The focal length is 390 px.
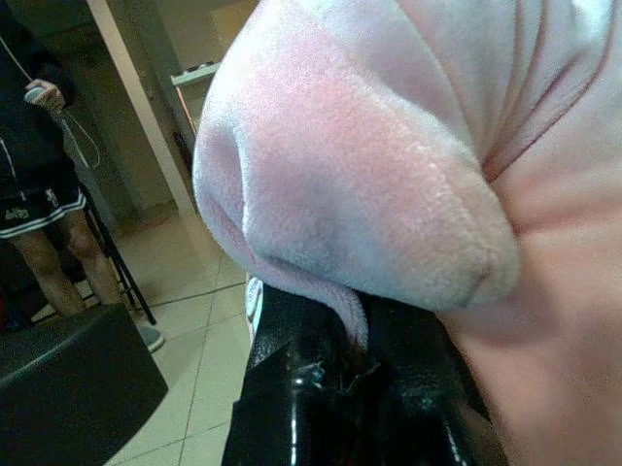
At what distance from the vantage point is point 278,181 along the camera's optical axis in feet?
0.197

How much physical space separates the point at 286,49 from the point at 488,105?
0.043m

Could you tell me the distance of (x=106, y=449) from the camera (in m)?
0.963

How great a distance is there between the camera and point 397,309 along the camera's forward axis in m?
0.066

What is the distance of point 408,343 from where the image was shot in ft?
0.199

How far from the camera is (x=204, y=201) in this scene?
0.078 m

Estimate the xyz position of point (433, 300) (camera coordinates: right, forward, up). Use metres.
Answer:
(0.019, 0.060, -0.011)

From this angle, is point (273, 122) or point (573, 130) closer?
point (273, 122)

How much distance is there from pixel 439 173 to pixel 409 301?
0.82 inches

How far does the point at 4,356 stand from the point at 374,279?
118.5cm

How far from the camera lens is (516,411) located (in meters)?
0.081

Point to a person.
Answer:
(39, 175)

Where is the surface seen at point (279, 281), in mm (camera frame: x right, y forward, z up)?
(-6, 67, -9)

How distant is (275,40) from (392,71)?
21 millimetres

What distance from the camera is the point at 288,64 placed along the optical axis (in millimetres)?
63

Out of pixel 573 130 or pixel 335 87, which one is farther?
pixel 573 130

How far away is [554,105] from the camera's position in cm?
8.5
